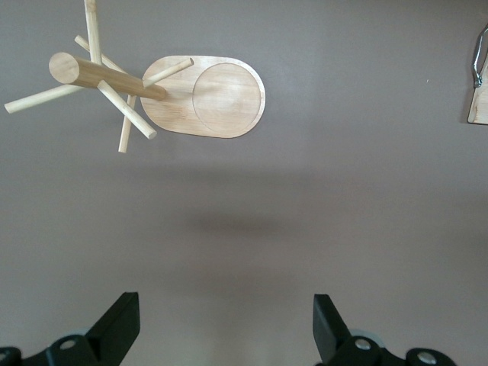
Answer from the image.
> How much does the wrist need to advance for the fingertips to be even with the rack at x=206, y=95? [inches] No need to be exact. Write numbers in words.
Fourteen inches
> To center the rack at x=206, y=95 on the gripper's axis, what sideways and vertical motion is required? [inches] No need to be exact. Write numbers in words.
Two inches left and seven inches up
